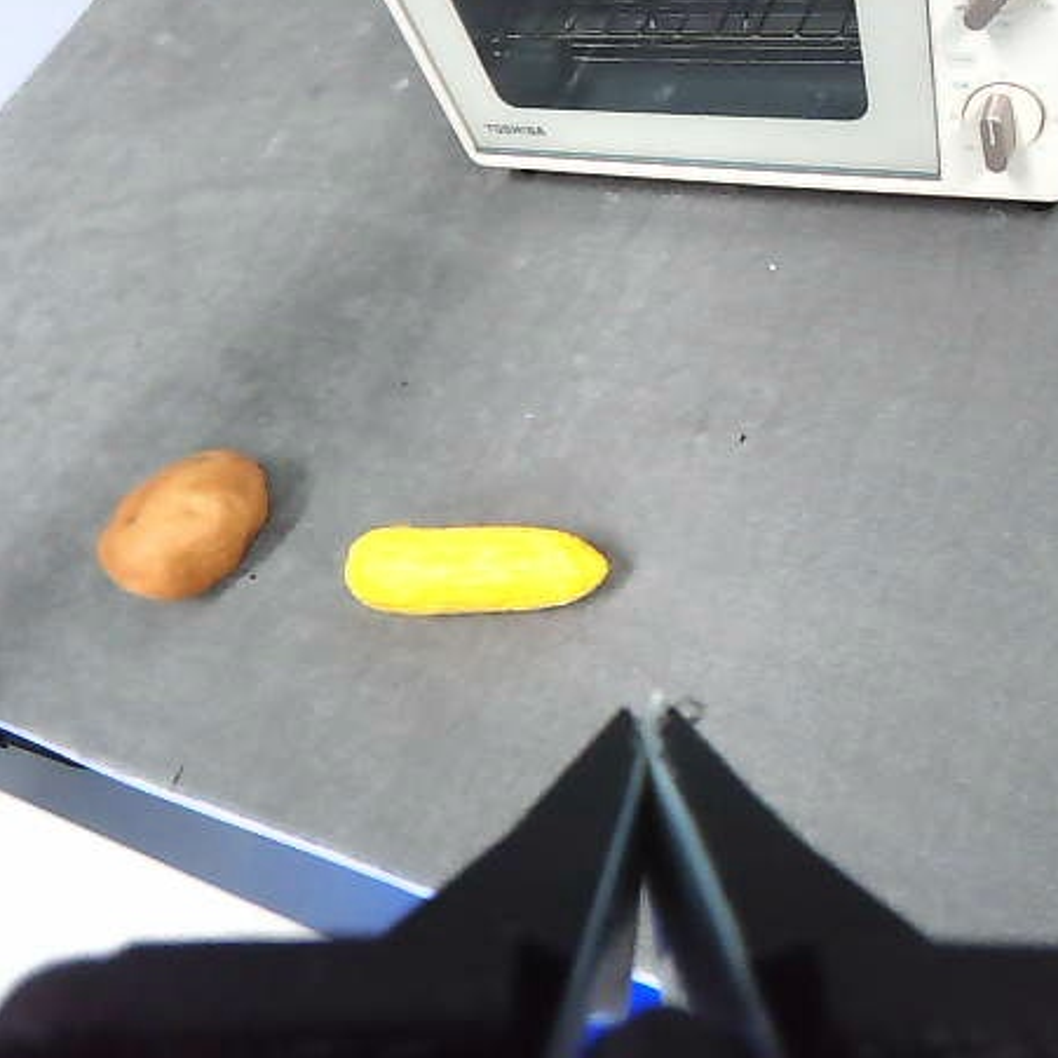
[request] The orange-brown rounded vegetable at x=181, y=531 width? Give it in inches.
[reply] around 2.5 in
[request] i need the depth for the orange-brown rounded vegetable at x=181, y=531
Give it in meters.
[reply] around 0.551 m
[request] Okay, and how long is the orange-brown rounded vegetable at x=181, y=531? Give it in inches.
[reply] around 3.7 in
